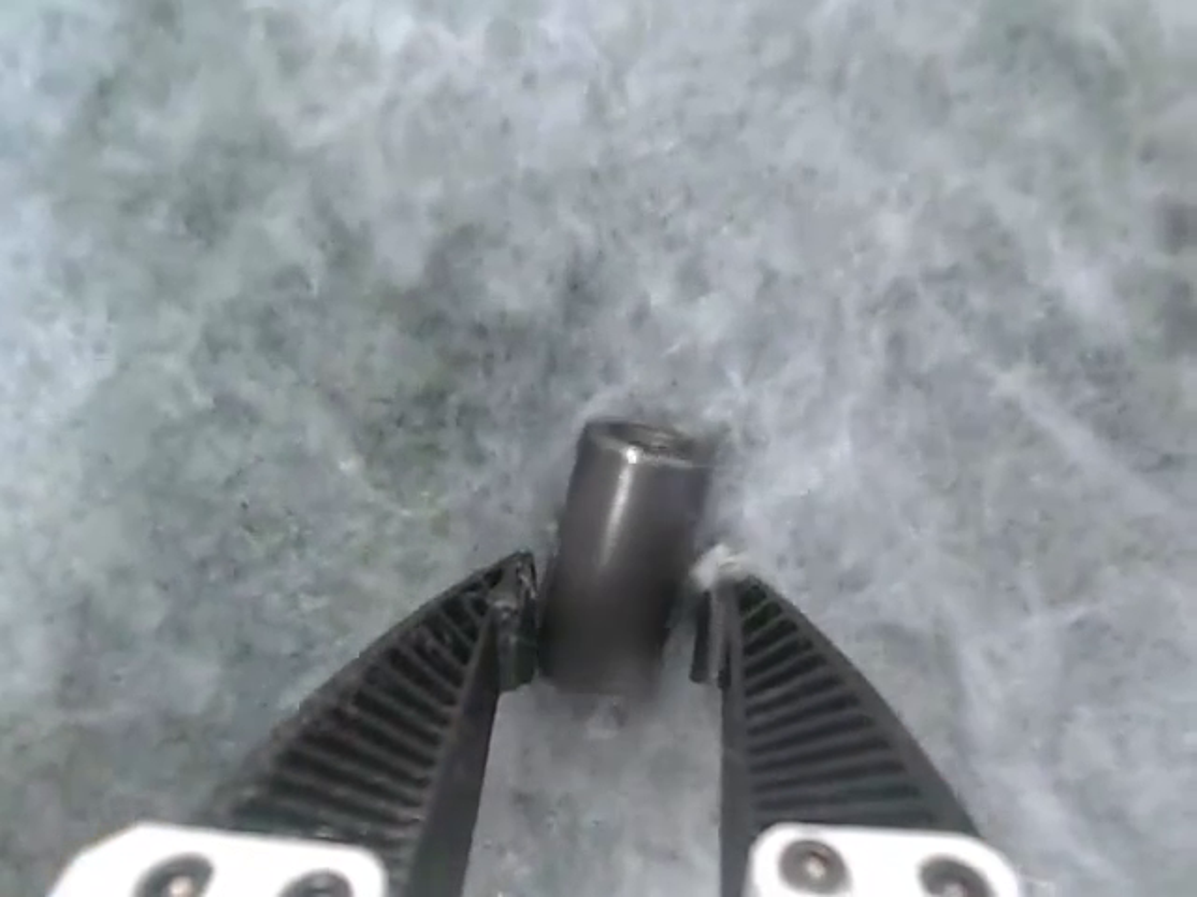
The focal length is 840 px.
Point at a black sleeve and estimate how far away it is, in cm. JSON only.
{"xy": [627, 526], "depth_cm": 11.7}
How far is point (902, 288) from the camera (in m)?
0.118
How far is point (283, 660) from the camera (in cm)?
13.0
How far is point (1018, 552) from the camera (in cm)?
12.5
